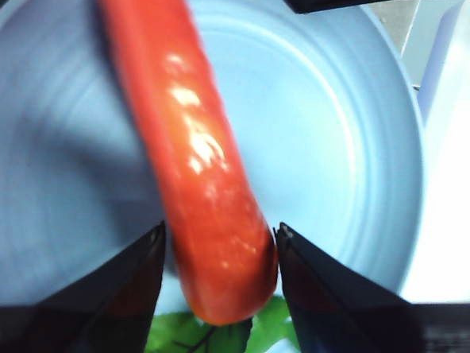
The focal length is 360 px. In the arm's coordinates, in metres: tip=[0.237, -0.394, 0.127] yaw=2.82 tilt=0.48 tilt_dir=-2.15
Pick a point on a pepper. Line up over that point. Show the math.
Pepper: at (224, 243)
Where the gripper would land: (221, 235)
Error right in the image ≈ -0.002 m
Error up in the image ≈ -0.002 m
Image right, in the arm's axes = (cos(yaw), sin(yaw)) = (cos(2.82), sin(2.82)) = (-0.949, 0.316)
Image up, in the arm's axes = (-sin(yaw), cos(yaw)) = (-0.316, -0.949)
Move = error right × image right + error up × image up = -0.002 × (-0.949, 0.316) + (-0.002) × (-0.316, -0.949) = (0.003, 0.001) m
Target = tip + move = (0.237, -0.394) + (0.003, 0.001) = (0.240, -0.393) m
Length of the move = √(0.003² + 0.001²) = 0.003 m
Lined up before moving (within 0.02 m)? 0.003 < 0.02, so yes
